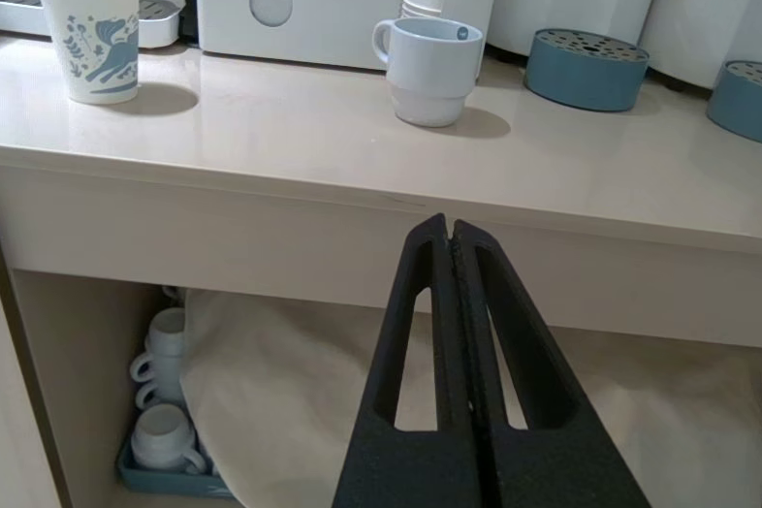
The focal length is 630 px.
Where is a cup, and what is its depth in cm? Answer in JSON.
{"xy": [430, 56], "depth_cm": 49.1}
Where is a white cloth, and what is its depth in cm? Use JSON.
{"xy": [280, 352], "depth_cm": 72.8}
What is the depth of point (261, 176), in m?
0.423
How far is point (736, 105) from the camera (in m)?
0.618
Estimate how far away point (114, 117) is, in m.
0.472
